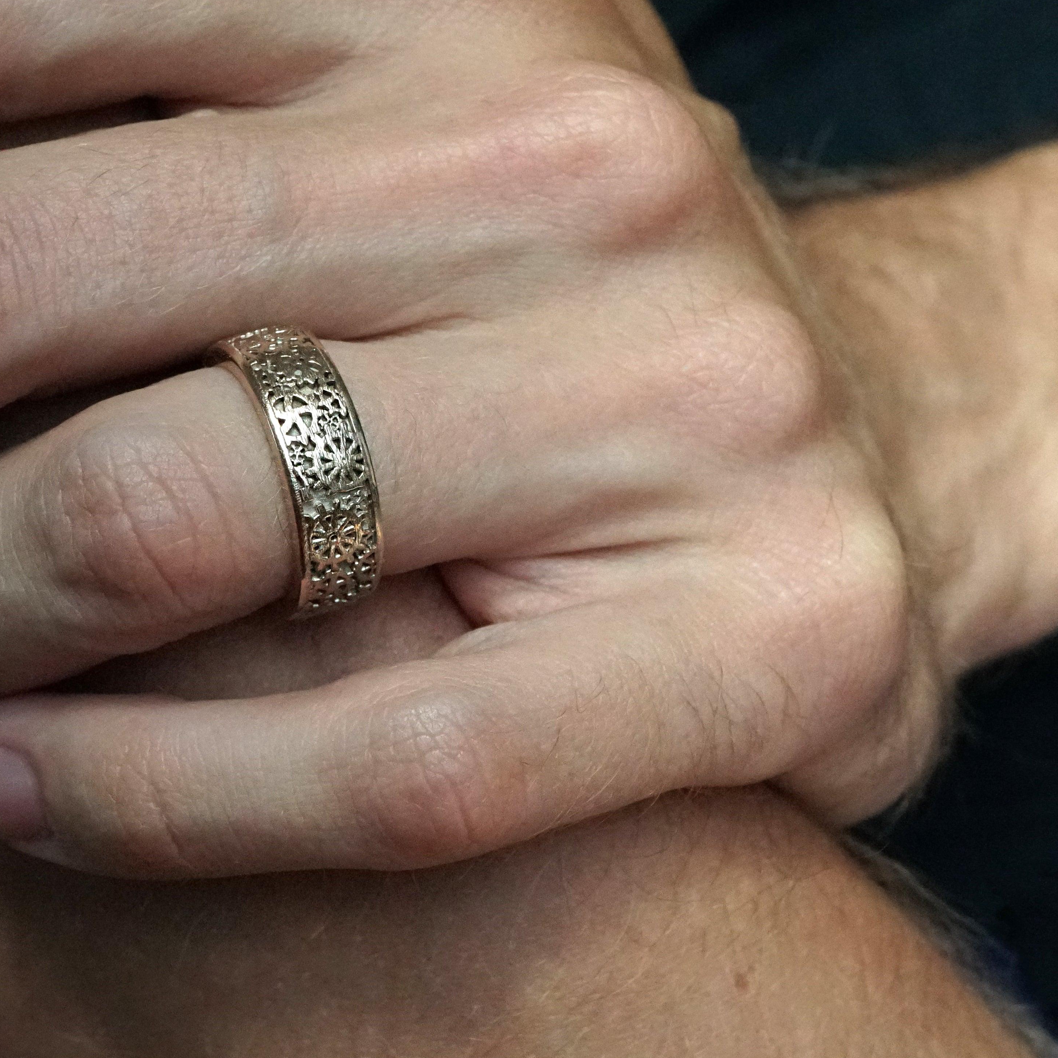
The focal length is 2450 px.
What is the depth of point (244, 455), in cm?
17.8
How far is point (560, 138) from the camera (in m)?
0.193
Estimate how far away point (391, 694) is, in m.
0.181
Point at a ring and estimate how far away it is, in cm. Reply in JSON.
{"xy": [313, 461], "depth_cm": 17.7}
